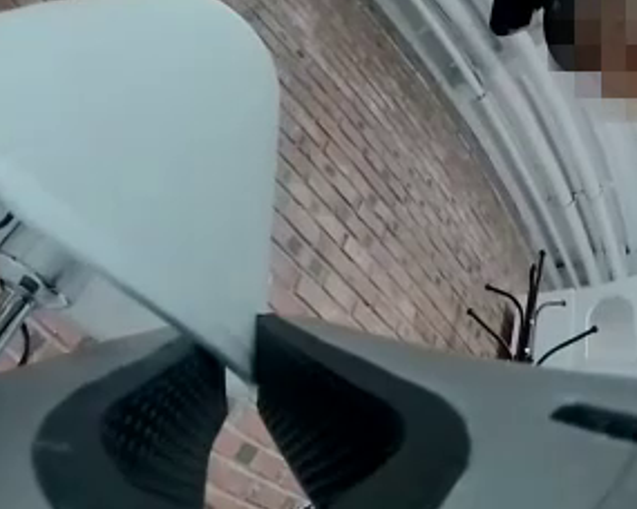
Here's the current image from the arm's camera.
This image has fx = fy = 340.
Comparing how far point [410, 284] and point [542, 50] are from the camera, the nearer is point [410, 284].
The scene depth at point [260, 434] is 68.7 cm.
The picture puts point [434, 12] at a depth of 120.4 cm.
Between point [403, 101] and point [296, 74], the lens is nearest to point [296, 74].
